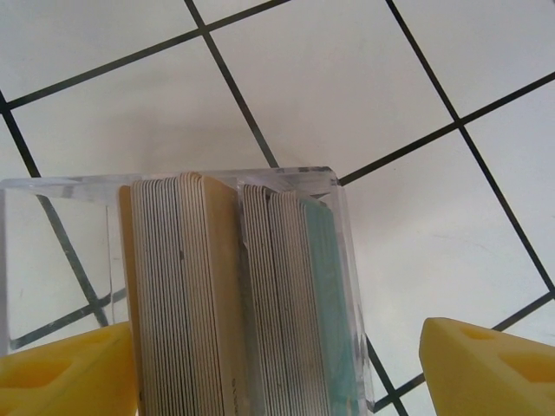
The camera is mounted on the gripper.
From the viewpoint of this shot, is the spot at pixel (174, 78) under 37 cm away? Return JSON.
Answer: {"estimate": true}
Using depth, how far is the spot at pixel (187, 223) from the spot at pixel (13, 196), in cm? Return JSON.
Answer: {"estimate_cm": 12.1}
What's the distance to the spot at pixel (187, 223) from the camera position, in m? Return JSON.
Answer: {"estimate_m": 0.079}
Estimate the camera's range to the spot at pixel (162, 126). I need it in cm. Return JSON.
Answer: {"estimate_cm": 16.3}
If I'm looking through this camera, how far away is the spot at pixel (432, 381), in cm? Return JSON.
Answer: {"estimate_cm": 8.7}
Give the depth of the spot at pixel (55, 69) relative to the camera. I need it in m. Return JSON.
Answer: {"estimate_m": 0.161}
